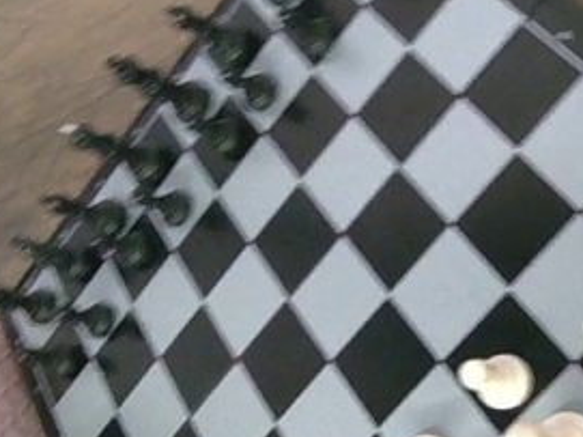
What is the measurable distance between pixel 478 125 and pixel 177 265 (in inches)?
5.70

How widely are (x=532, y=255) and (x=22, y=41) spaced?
38.5 cm

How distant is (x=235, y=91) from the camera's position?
0.36 metres

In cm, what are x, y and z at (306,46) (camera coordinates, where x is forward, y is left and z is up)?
(33.2, -0.7, 6.6)

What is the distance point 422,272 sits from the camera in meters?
0.27

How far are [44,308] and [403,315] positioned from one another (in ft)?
0.65

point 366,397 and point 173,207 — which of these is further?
point 173,207

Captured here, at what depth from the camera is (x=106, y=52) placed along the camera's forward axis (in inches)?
18.43

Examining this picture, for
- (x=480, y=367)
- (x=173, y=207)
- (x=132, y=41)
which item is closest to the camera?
(x=480, y=367)

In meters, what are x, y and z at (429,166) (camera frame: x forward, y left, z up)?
(0.282, -0.047, 0.017)

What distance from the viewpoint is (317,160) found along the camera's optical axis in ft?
1.04

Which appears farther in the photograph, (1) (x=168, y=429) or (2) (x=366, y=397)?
(1) (x=168, y=429)

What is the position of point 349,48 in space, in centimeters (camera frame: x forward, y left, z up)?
(32.3, -2.3, 6.4)

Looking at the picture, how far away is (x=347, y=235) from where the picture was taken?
0.30 m

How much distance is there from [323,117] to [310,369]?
0.313 ft

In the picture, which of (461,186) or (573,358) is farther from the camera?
(461,186)

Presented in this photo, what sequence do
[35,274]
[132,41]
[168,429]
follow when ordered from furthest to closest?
[132,41] > [35,274] > [168,429]

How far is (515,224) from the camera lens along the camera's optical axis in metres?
0.25

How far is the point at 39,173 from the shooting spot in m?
0.48

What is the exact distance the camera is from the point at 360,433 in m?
0.27

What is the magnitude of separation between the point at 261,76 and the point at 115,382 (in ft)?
0.46

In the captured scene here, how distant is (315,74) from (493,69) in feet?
0.26

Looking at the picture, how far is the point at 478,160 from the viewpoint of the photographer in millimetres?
269
